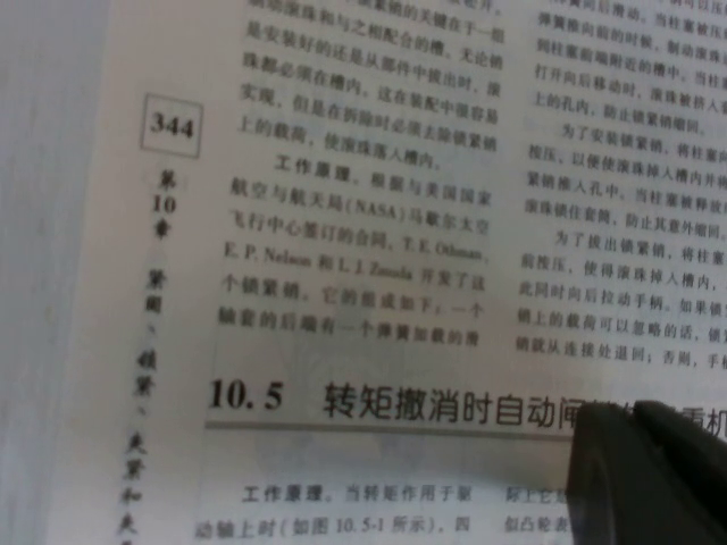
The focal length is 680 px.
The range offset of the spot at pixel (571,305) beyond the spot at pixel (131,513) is 33 millimetres.
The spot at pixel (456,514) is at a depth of 127 millimetres.
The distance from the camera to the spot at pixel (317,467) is 119 millimetres.
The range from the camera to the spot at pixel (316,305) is 122 millimetres.
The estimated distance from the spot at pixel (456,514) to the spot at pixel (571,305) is 48 millimetres.
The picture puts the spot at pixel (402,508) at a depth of 123 millimetres.
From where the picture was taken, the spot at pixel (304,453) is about 118 millimetres away.
